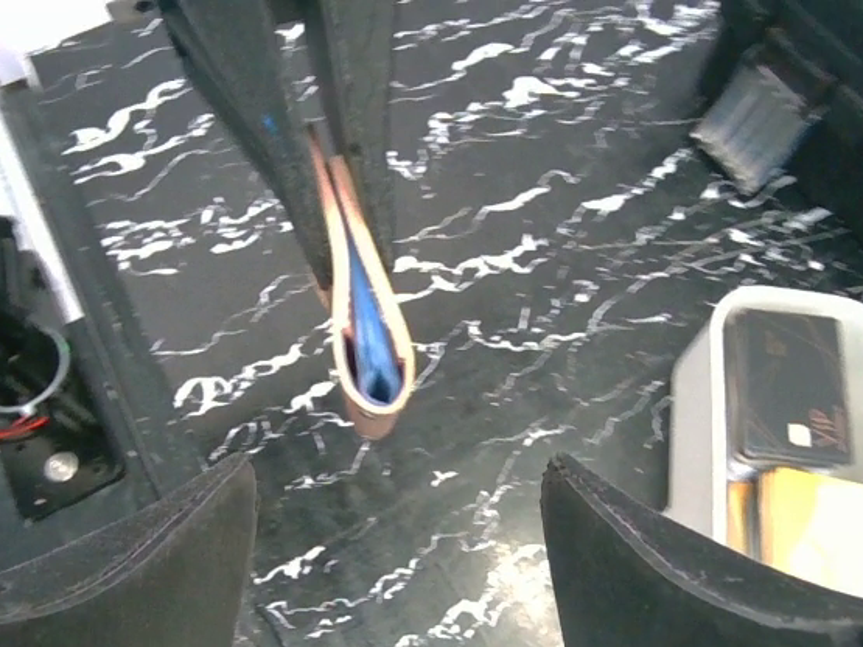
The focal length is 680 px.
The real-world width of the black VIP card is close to 0.06 metres.
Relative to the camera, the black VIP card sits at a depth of 0.37 metres.
